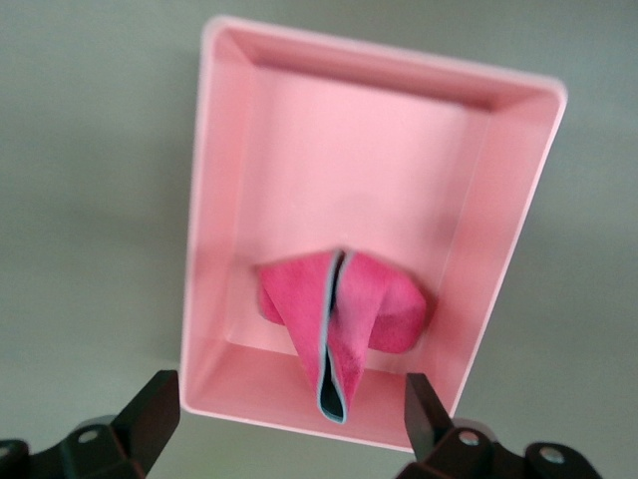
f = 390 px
<question>i wonder if the bin at (234, 169) is wider than 13 cm</question>
<answer>Yes</answer>
<question>How far does the camera sit from the bin at (234, 169)? Reply in plain English.</question>
<answer>The camera sees the bin at (234, 169) at a depth of 35.5 cm.</answer>
